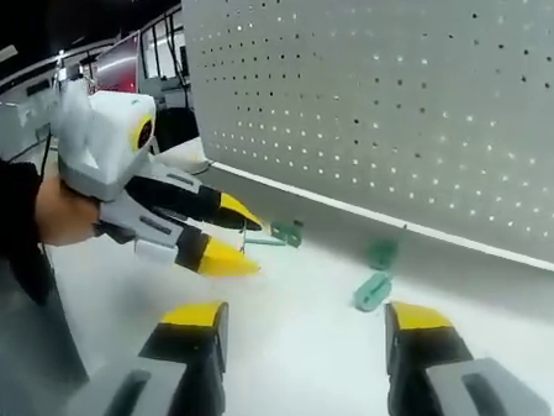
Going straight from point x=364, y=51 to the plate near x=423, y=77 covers 69 millimetres.
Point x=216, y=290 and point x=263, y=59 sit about 297 millimetres from each other.
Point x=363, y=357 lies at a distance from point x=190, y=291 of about 184 millimetres.
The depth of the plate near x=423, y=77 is 201 millimetres.
